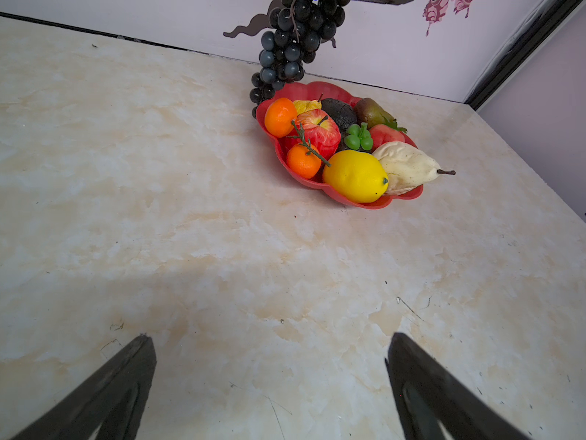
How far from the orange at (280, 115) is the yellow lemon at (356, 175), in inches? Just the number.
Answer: 4.3
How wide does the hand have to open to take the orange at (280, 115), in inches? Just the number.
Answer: 1.3
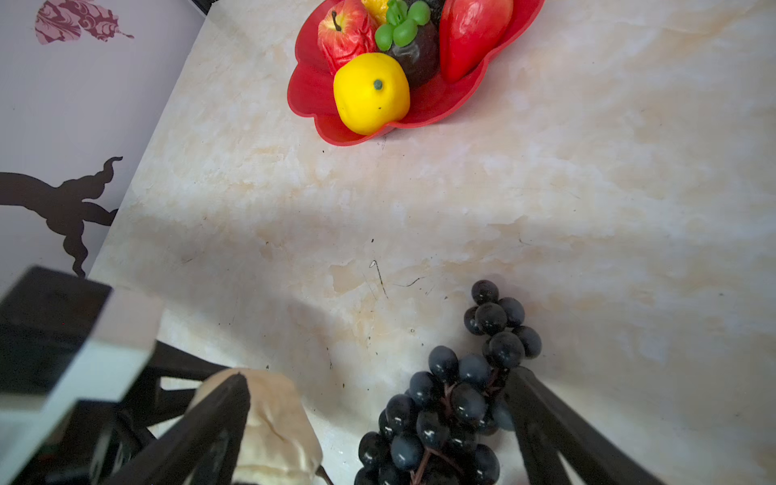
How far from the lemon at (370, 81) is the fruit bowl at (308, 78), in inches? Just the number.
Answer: 5.2
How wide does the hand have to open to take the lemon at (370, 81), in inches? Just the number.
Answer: 2.4
